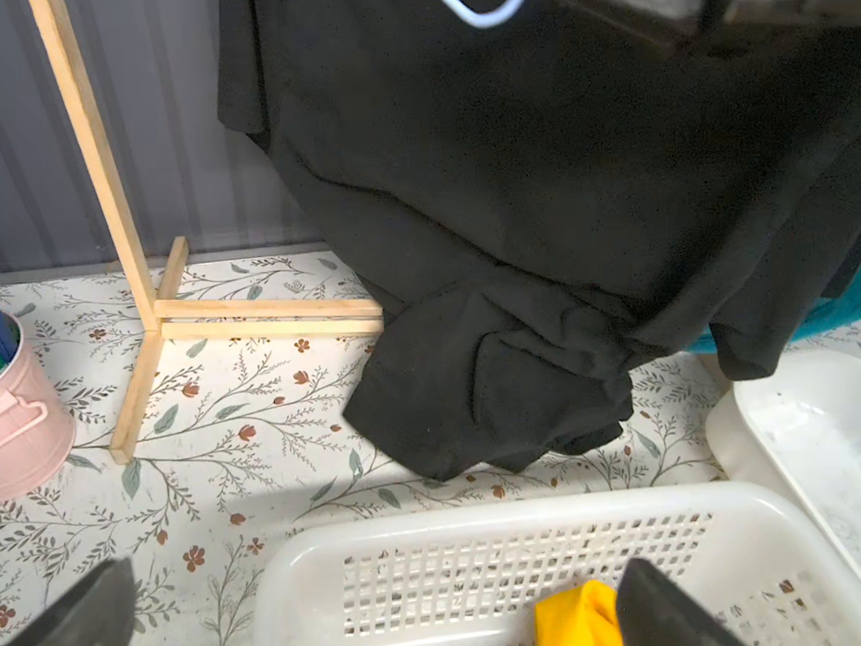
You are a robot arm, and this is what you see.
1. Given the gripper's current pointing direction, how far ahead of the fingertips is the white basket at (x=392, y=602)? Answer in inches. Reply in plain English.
The approach depth from the fingertips to the white basket at (x=392, y=602) is about 5.4 inches.
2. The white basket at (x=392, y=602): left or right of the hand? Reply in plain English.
The white basket at (x=392, y=602) is positioned to the gripper's right.
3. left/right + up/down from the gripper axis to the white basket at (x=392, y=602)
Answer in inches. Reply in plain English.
The alignment correction needed for the white basket at (x=392, y=602) in the end effector's frame is 0.6 inches to the right and 8.4 inches down.
